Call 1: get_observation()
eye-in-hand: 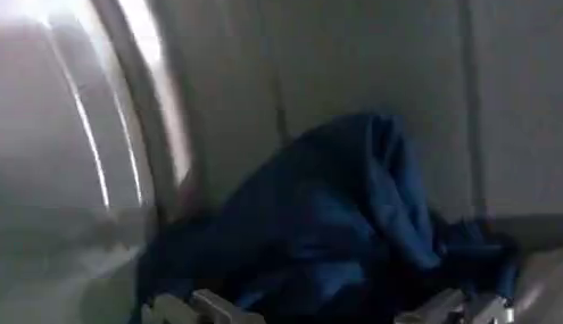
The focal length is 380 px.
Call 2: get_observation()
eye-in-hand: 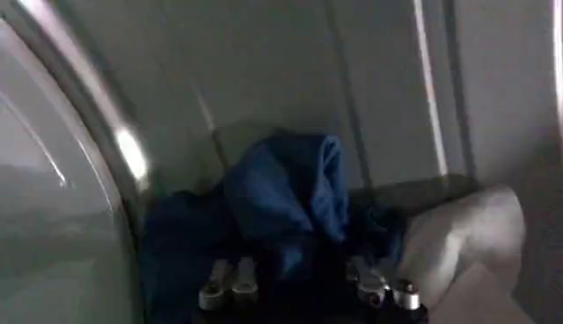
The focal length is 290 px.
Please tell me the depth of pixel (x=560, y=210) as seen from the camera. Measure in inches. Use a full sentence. Pixel (x=560, y=210) sits 8 inches from the camera.
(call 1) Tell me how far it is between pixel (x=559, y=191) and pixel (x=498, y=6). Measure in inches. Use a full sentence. distance from pixel (x=559, y=191) to pixel (x=498, y=6) is roughly 5 inches
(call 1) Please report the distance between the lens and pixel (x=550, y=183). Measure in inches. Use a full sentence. The z-distance from the camera to pixel (x=550, y=183) is 8 inches.
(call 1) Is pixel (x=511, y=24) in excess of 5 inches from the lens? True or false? True
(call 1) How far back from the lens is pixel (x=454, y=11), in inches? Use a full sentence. The depth at pixel (x=454, y=11) is 9 inches.
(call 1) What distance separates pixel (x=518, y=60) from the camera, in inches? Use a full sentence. The camera is separated from pixel (x=518, y=60) by 9 inches.
